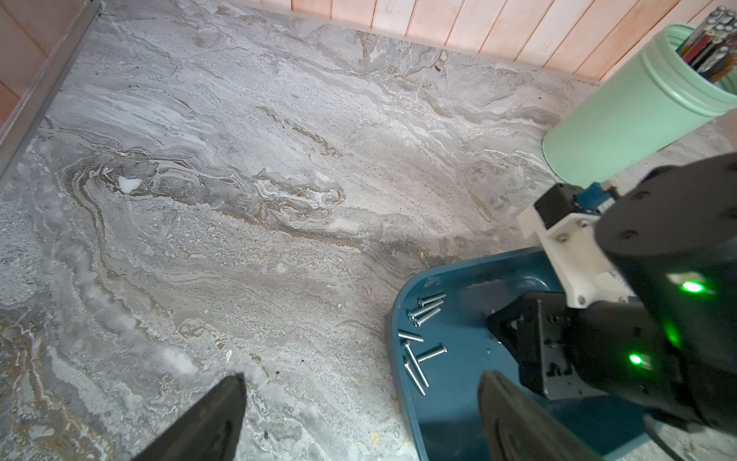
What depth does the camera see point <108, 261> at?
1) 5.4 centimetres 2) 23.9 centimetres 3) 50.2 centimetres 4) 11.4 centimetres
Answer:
2) 23.9 centimetres
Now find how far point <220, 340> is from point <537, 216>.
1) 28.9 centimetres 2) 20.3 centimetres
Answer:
1) 28.9 centimetres
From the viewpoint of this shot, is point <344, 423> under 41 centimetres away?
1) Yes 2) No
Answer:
1) Yes
